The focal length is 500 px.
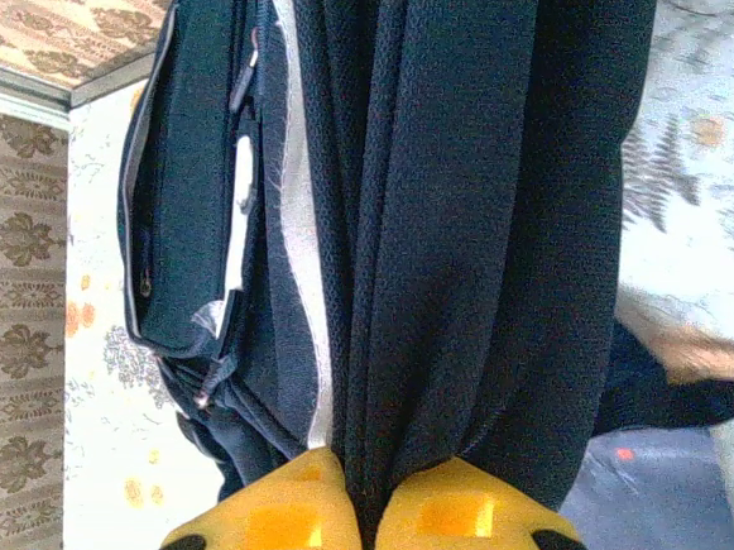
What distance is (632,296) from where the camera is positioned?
26.6cm

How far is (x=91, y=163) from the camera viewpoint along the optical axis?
0.566 meters

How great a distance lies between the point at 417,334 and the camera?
82 mm

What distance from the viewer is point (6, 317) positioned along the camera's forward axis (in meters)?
0.598

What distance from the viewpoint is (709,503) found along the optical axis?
239mm

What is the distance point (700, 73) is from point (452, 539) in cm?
28.5

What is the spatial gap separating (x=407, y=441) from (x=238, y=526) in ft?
0.099

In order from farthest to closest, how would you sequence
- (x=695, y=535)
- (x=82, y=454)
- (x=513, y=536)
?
(x=82, y=454), (x=695, y=535), (x=513, y=536)

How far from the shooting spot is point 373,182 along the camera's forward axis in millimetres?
80

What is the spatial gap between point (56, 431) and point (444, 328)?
0.731 m

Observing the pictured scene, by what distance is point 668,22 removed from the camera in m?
0.262

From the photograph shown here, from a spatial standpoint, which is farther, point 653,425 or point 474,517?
point 653,425

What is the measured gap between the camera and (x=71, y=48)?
1.762 ft

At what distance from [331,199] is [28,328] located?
2.251 feet

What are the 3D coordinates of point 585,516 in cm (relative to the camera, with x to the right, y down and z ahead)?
(12.0, 13.3, 26.7)

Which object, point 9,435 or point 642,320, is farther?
point 9,435

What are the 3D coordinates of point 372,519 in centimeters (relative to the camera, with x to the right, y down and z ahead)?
(0.1, 3.4, 6.7)

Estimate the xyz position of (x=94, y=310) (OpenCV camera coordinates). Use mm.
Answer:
(-310, 40, 552)

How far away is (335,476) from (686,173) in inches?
10.19

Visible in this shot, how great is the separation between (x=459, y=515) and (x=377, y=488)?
12mm

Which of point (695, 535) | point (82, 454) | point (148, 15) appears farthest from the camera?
point (82, 454)

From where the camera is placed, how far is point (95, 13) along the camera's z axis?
1.551ft

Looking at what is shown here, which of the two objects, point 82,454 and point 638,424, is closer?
point 638,424
